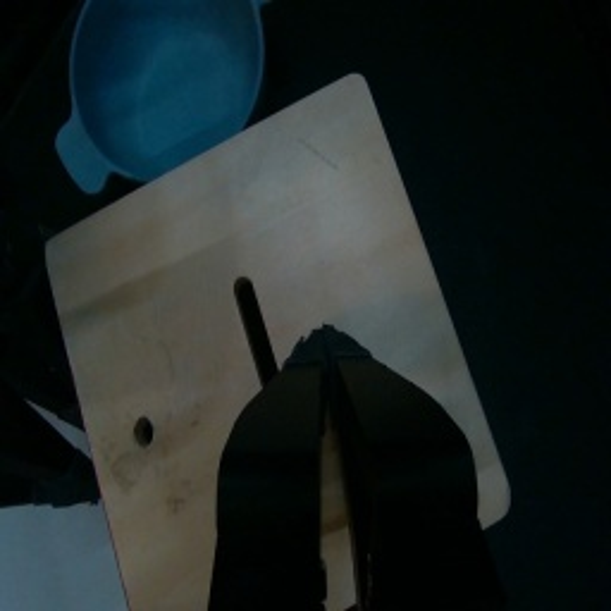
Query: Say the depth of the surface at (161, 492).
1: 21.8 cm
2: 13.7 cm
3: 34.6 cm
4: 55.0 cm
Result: 2
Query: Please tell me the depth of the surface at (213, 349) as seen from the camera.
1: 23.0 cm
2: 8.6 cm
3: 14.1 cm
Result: 3
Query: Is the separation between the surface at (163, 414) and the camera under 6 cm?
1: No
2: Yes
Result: 1
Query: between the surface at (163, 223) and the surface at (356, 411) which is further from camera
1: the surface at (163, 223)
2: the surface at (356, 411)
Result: 1
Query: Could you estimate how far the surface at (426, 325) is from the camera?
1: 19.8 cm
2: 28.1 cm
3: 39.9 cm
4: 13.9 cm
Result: 4
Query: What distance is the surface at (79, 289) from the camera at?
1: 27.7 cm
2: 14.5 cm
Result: 2
